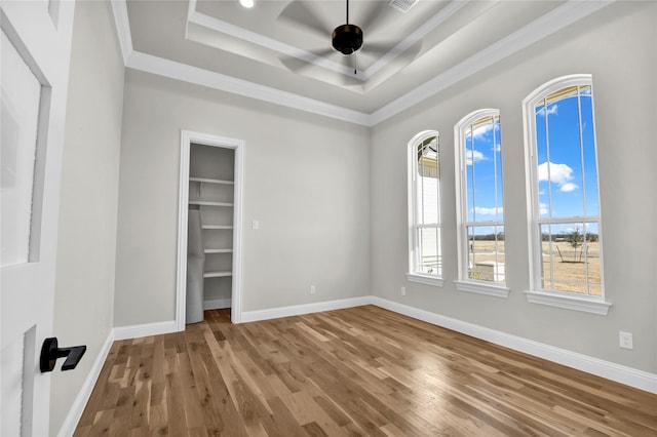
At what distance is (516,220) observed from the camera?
3127 millimetres

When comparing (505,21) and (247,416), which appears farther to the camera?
(505,21)

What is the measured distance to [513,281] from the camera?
10.2 feet

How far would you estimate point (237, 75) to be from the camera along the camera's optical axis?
154 inches

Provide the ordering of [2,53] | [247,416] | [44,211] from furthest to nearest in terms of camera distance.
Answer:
1. [247,416]
2. [44,211]
3. [2,53]

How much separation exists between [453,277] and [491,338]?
0.76m

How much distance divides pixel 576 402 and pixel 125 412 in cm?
303

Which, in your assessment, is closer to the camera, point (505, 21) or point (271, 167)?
point (505, 21)

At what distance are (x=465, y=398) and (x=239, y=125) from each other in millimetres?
3820

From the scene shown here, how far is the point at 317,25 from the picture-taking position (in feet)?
10.5

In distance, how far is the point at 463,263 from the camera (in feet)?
12.0

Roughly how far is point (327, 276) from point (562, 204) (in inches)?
119

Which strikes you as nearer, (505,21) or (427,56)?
(505,21)

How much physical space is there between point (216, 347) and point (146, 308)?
987mm

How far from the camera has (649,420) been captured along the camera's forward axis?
1918mm

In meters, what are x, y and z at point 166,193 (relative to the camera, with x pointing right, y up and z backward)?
(-1.89, 0.29, -3.58)

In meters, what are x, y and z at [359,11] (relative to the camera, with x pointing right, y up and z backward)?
(0.31, 2.06, -3.04)

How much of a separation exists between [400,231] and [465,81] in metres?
2.11

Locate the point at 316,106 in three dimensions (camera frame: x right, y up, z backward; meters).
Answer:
(-0.18, 1.71, -4.66)

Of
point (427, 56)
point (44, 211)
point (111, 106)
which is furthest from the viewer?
point (427, 56)

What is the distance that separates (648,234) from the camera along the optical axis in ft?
7.51

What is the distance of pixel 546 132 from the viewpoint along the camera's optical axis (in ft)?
9.79

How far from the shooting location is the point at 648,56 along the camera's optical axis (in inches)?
90.7
